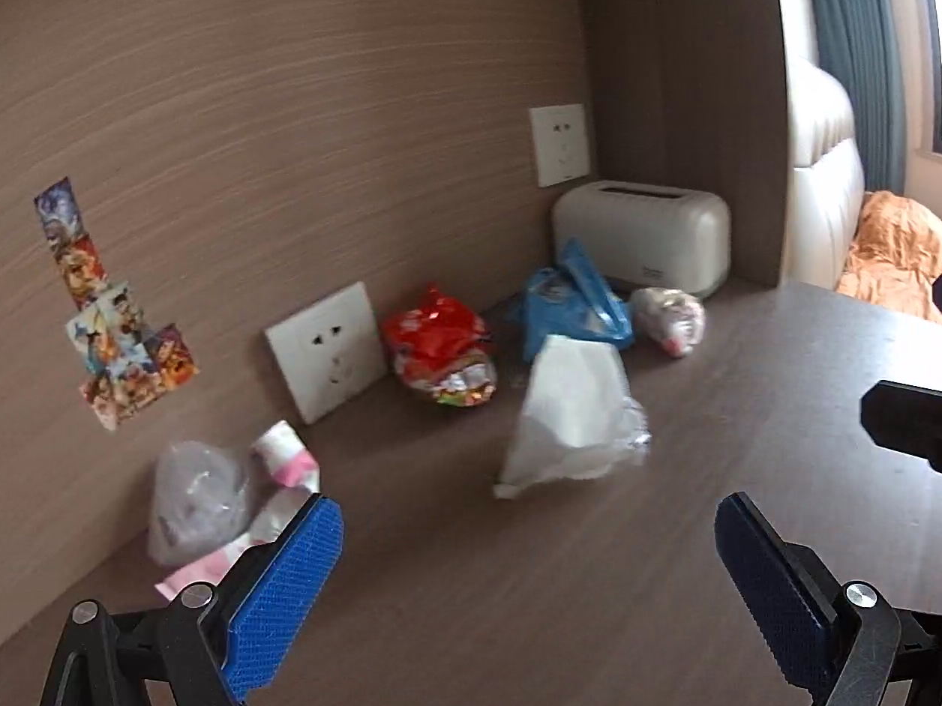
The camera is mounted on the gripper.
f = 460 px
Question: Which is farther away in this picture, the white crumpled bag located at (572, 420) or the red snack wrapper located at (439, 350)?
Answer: red snack wrapper

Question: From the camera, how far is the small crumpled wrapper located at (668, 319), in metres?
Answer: 0.331

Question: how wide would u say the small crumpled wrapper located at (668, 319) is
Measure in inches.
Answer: 2.6

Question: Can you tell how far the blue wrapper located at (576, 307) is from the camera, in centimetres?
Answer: 32.2

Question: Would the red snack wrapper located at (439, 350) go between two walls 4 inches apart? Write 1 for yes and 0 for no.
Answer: 1

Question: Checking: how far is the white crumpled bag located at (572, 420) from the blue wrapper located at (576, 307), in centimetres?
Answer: 13.2

